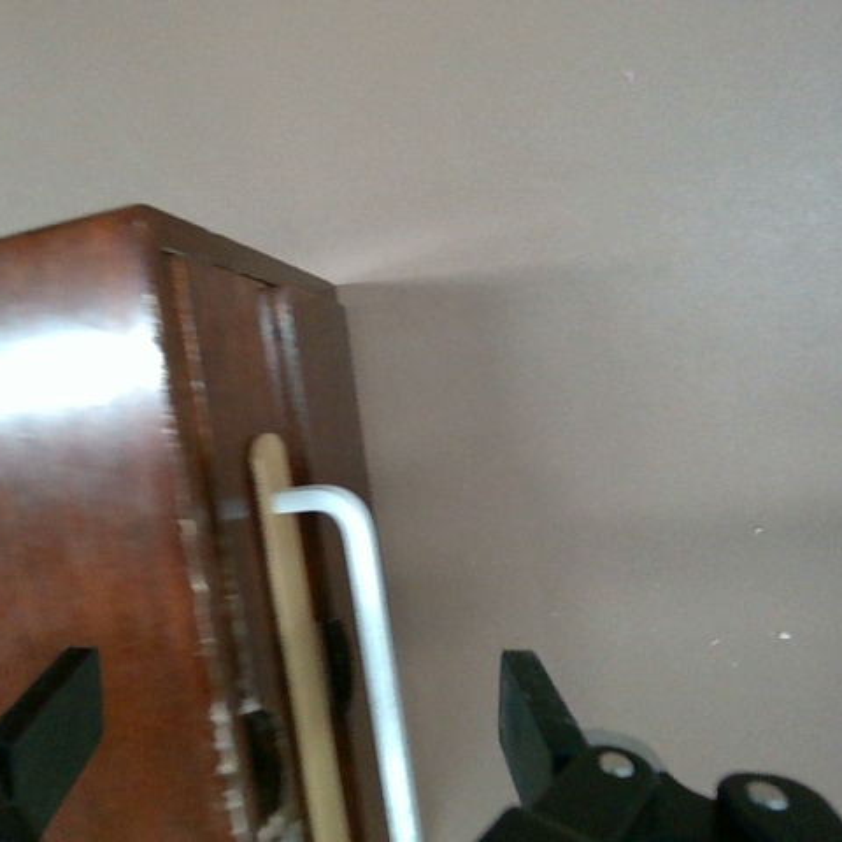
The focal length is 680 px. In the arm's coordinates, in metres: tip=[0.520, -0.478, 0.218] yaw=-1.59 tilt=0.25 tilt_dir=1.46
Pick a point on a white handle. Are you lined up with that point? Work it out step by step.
White handle: pixel (334, 500)
Where the gripper would land: (360, 600)
Gap right in the image ≈ -0.009 m
Gap up in the image ≈ 0.034 m
Image right, in the arm's axes = (cos(yaw), sin(yaw)) = (cos(-1.59), sin(-1.59)) = (-0.019, -1.000)
Image up, in the arm's axes = (-sin(yaw), cos(yaw)) = (1.000, -0.019)
Move = gap right × image right + gap up × image up = -0.009 × (-0.019, -1.000) + 0.034 × (1.000, -0.019) = (0.034, 0.008) m
New position = tip + move = (0.520, -0.478) + (0.034, 0.008) = (0.554, -0.470) m
Distance to move = √(0.034² + 0.008²) = 0.035 m
Lined up (within 0.02 m)? 0.035 ≥ 0.02, so no
